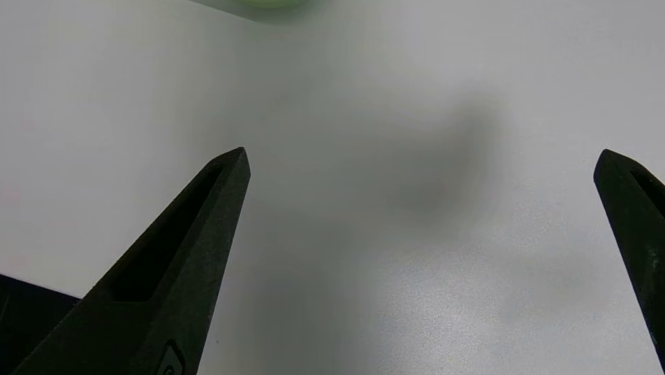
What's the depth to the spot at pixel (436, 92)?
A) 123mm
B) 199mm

B

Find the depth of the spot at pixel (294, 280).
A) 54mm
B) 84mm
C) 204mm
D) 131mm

C

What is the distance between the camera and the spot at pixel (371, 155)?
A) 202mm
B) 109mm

A

